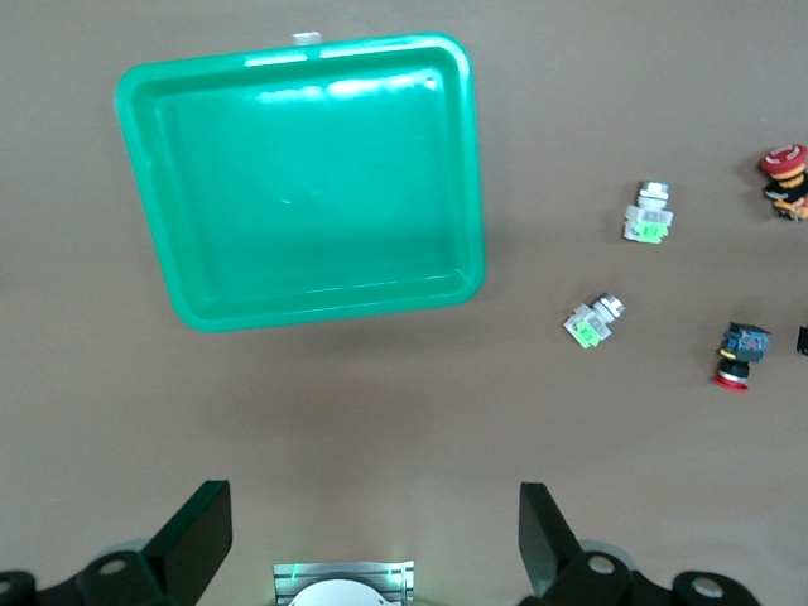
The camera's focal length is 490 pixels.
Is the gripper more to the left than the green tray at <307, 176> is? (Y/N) N
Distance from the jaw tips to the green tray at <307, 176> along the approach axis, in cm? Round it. 35
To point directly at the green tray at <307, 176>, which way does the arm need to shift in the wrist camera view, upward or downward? up
